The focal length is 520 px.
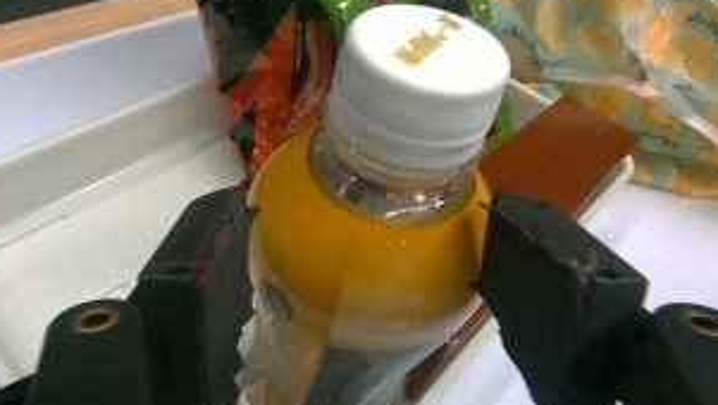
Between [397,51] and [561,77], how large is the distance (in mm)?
282

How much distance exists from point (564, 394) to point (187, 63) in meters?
0.34

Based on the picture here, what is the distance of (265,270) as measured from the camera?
0.09 metres

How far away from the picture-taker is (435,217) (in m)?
0.09

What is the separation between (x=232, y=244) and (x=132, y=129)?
204mm

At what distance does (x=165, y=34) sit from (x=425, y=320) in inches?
13.92

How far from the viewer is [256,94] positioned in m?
0.25

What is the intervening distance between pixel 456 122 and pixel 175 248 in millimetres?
50

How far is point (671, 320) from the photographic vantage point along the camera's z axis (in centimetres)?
7.1

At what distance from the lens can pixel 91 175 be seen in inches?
10.13

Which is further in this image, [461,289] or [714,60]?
[714,60]

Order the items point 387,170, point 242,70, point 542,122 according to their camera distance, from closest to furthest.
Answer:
point 387,170 → point 242,70 → point 542,122

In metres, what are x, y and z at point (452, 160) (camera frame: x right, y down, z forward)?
(0.016, -0.007, 0.093)

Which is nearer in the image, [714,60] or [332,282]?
[332,282]

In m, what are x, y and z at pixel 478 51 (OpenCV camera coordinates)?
(0.021, -0.026, 0.092)

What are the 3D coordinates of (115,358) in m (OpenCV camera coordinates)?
(-0.029, 0.019, 0.059)

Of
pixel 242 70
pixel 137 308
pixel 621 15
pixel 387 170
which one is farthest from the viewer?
pixel 621 15

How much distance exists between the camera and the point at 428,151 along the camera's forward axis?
91mm

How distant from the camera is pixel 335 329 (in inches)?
4.21

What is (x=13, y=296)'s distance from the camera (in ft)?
0.70

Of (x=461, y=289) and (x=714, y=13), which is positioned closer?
(x=461, y=289)

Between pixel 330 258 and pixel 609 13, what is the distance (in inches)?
11.38

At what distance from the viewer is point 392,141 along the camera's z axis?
9.0cm
